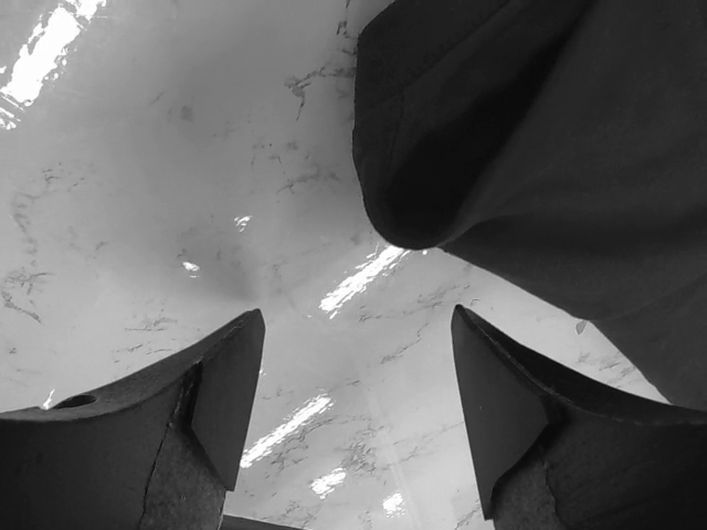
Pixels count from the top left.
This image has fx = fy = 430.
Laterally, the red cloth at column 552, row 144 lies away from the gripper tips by 6.0 cm right.
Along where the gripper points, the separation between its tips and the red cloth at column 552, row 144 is 3.2 cm.
